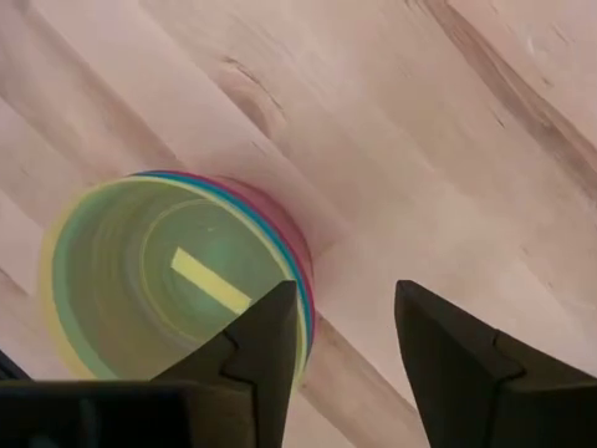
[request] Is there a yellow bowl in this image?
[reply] yes
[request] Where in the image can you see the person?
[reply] not in view
